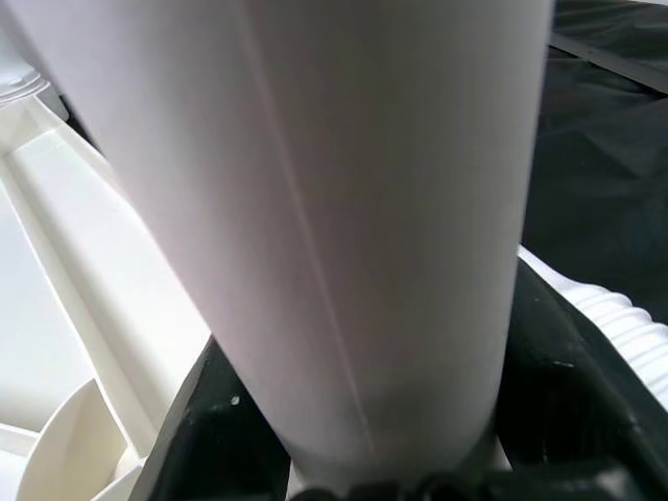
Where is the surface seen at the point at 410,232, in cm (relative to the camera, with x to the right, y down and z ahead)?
(0.9, -0.2, 4.8)

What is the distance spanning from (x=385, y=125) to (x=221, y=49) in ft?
0.055

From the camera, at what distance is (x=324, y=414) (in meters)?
0.054

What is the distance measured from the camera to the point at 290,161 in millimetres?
43

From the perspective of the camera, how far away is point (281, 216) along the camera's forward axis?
0.046m

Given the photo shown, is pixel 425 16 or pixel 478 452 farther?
pixel 478 452

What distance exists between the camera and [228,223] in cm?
4.9

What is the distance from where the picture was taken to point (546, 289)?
6.8 cm

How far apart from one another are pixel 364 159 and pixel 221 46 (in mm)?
17

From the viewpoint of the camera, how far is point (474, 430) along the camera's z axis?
0.198ft

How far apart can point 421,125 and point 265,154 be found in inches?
0.63

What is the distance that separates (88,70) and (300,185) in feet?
0.078

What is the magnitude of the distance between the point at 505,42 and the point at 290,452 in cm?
6.1

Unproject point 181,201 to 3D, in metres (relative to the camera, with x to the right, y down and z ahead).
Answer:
(-0.018, -0.005, 0.050)

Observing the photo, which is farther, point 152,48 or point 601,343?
point 601,343

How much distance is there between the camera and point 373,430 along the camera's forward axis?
5.5 cm

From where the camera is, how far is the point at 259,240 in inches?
1.93

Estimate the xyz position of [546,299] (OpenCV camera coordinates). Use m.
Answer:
(0.033, 0.008, 0.065)

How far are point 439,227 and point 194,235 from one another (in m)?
0.030

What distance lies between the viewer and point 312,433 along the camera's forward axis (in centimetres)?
5.7
